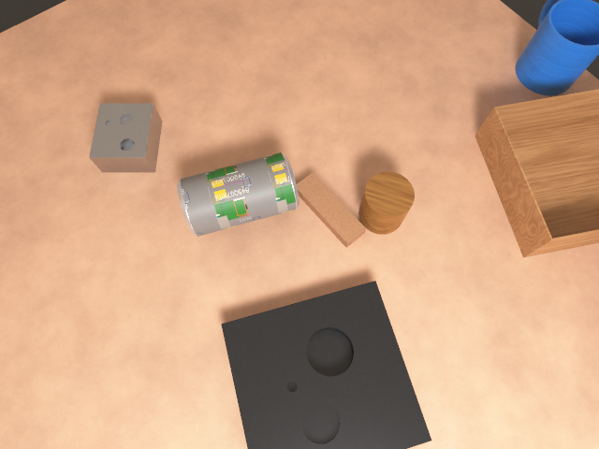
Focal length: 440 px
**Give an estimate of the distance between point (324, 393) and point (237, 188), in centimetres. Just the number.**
22.1

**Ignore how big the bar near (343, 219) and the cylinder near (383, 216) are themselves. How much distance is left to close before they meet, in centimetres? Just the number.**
0.5

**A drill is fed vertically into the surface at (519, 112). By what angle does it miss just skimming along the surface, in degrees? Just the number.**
0

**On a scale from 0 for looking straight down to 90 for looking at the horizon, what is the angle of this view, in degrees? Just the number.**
21

